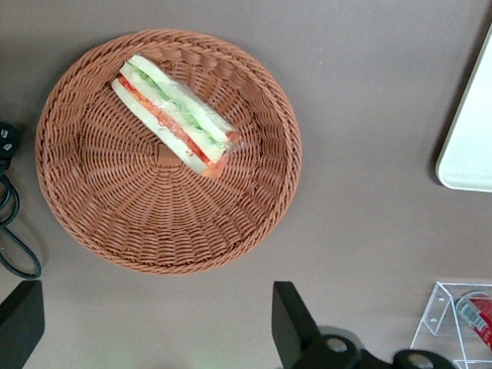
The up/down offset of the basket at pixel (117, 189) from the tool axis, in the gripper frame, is 4 cm down.
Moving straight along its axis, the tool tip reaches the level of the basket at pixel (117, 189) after 32 cm.
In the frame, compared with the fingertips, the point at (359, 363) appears lower.
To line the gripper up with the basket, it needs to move 8 cm to the left.
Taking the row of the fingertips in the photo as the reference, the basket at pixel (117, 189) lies above it.
